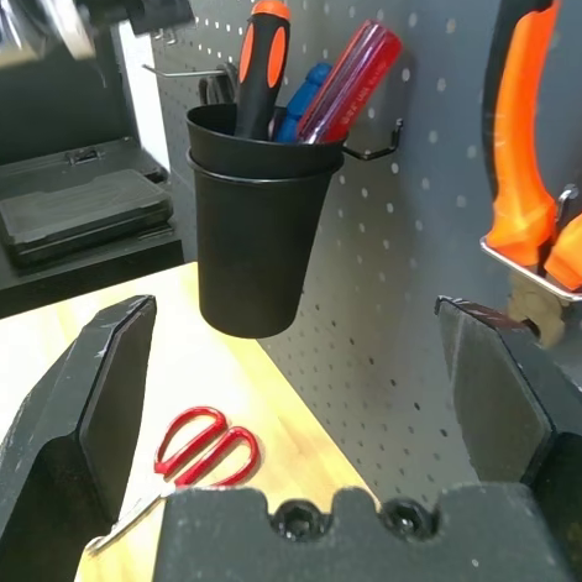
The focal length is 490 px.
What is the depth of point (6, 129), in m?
1.378
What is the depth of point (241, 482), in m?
0.434
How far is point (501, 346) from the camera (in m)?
0.095
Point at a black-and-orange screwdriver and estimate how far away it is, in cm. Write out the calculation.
Location: (257, 62)
Edges: (240, 65), (283, 72)
Size in the image = √((283 - 240)² + (72 - 65)²) = 44 px
Physical size ≈ 2.3 cm
Distance from the camera = focal length · physical size / size in the image = 490 · 2.3 / 44 = 25.6 cm
